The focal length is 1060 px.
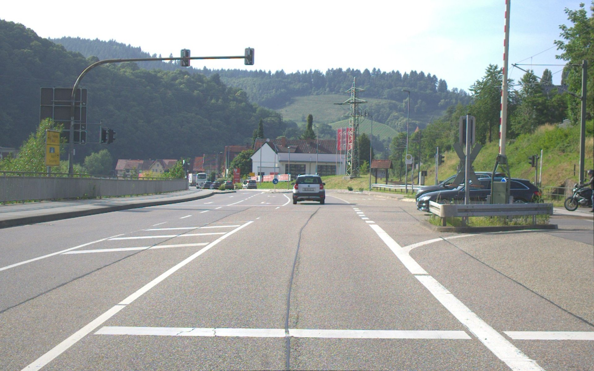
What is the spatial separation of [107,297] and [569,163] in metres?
70.5

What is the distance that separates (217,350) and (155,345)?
0.60 m

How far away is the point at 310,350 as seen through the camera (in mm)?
8853

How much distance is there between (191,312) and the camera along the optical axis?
441 inches

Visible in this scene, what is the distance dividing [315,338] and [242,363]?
1.39 m

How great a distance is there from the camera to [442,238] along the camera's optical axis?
942 inches

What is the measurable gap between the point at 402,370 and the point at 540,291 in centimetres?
591

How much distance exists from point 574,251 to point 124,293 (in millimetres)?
10833

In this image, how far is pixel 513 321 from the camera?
10845 millimetres

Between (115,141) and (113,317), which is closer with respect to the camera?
(113,317)

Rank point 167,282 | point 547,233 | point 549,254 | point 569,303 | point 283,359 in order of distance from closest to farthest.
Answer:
1. point 283,359
2. point 569,303
3. point 167,282
4. point 549,254
5. point 547,233

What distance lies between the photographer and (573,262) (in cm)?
1838

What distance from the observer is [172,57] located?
48.8m

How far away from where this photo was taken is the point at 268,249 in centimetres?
2030

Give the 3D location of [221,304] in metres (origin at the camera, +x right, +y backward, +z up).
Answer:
(-0.82, -11.93, -1.38)

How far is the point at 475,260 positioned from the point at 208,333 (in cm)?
950

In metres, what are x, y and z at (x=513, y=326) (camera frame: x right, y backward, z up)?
(2.14, -10.36, -1.41)

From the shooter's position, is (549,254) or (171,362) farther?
(549,254)

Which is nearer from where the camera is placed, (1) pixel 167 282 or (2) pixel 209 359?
(2) pixel 209 359

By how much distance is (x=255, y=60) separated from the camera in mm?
48834

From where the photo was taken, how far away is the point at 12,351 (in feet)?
28.1

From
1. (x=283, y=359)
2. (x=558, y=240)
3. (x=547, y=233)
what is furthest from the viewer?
(x=547, y=233)

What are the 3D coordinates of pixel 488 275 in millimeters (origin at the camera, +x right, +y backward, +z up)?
(2865, -15674, -1369)
